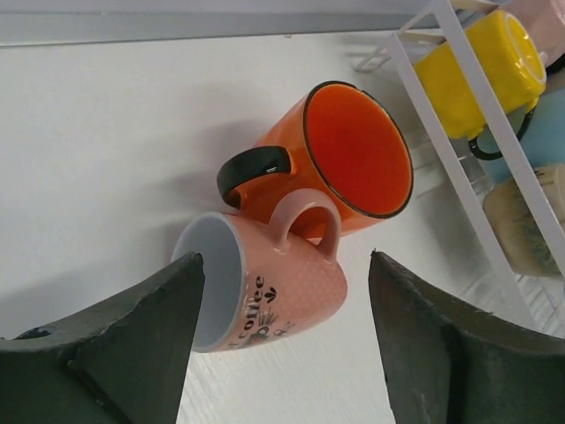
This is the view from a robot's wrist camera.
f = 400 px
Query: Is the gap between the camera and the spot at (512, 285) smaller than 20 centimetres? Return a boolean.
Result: false
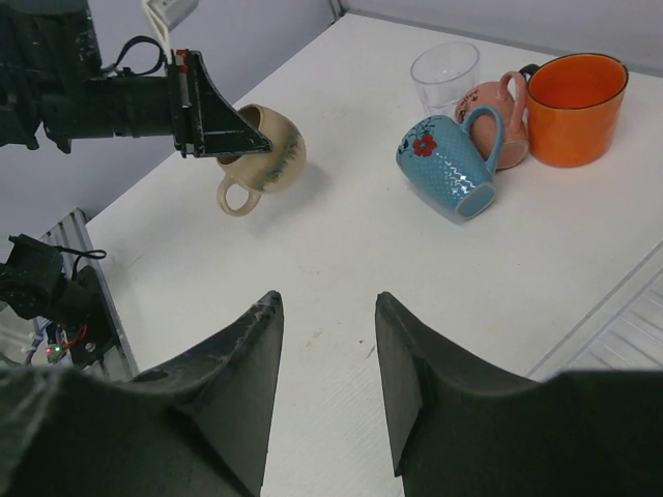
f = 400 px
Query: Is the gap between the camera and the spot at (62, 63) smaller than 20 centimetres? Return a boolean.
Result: false
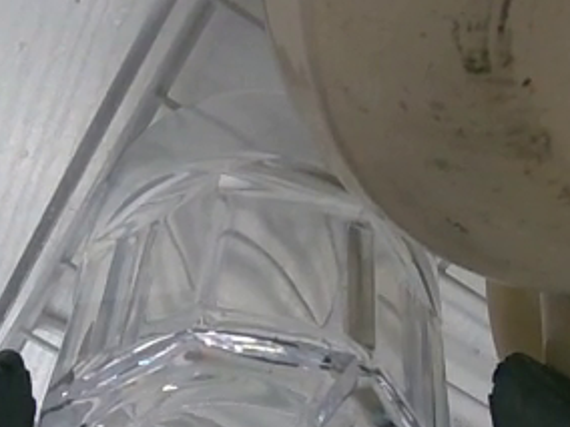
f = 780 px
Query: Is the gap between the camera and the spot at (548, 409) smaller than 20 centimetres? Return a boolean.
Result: true
